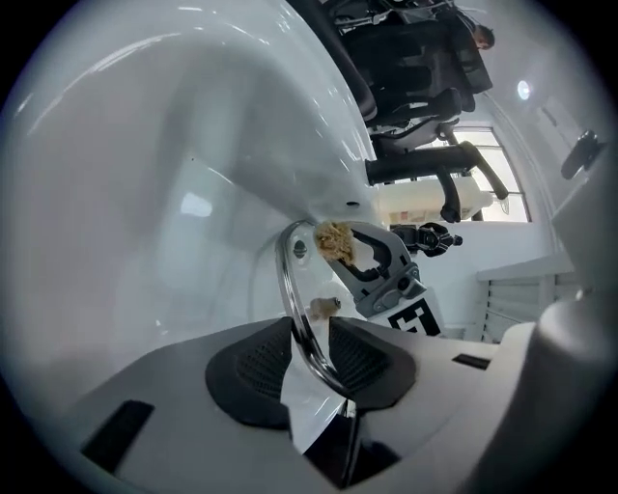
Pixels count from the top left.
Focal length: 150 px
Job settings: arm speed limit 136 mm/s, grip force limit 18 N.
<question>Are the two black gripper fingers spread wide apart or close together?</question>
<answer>Close together</answer>
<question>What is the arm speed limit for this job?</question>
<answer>136 mm/s</answer>
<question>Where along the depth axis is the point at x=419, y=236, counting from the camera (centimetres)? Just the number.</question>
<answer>203.7</answer>
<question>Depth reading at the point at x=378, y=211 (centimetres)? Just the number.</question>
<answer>27.5</answer>
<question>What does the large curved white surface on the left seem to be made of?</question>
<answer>It seems to be made of smooth, glossy plastic or a similar hard material.</answer>
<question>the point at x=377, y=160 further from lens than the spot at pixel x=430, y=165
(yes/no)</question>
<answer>yes</answer>
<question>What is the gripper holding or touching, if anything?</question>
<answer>A clear lid with a shiny metal rim</answer>
